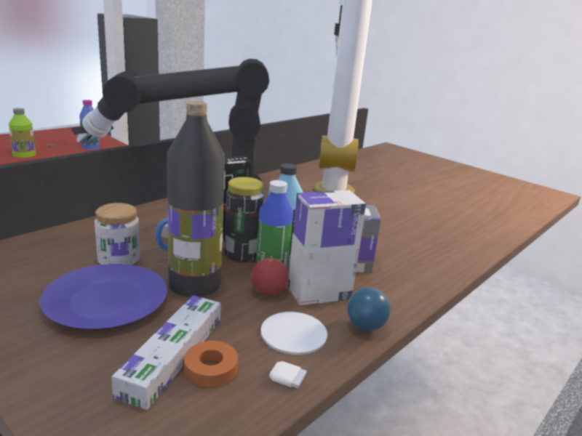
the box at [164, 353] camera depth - 64.9 centimetres
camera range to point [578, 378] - 51.1 centimetres
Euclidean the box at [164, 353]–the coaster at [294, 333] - 20.2 centimetres
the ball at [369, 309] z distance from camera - 75.4 centimetres
